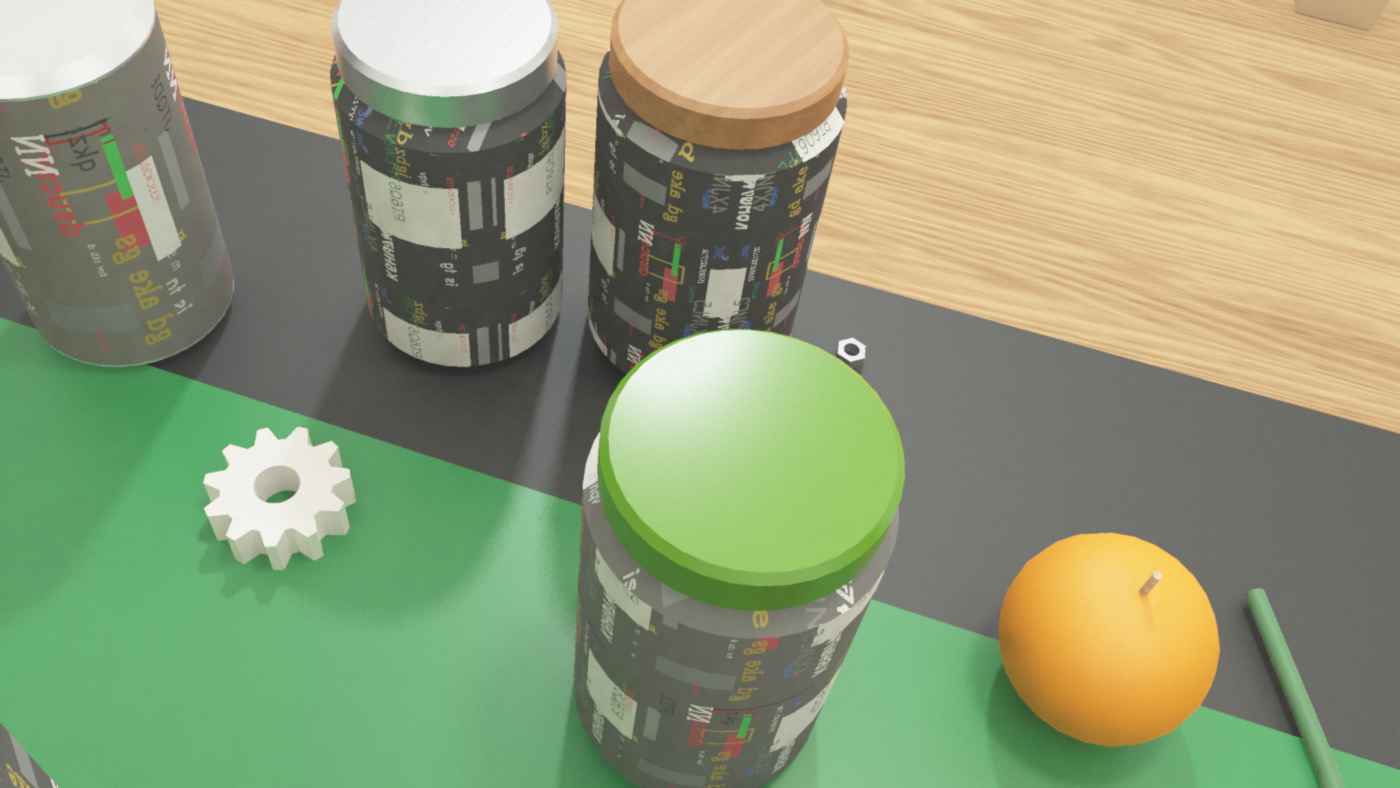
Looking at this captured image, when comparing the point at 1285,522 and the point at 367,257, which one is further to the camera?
the point at 1285,522

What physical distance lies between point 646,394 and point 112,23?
191 millimetres

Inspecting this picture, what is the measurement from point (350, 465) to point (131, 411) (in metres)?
0.07

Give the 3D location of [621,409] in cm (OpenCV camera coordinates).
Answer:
(-1.7, 0.3, 27.1)

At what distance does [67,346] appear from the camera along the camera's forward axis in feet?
1.34

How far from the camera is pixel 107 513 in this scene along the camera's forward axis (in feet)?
1.27

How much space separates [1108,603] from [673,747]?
0.12 meters

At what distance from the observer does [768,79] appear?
345 mm

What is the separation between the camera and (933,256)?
1.64 m

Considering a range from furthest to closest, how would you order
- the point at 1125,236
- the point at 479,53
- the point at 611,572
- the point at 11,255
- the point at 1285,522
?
1. the point at 1125,236
2. the point at 1285,522
3. the point at 11,255
4. the point at 479,53
5. the point at 611,572

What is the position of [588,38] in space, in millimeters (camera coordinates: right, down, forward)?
(-163, -520, 1830)

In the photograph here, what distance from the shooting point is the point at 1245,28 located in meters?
2.01

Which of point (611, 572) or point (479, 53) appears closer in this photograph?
point (611, 572)

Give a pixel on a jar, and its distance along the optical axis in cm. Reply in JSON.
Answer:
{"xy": [454, 170], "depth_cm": 35.7}

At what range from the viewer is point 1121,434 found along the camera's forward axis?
0.45m

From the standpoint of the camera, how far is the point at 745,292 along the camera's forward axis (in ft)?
1.29

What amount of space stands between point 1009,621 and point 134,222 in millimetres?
283

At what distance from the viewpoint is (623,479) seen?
260mm
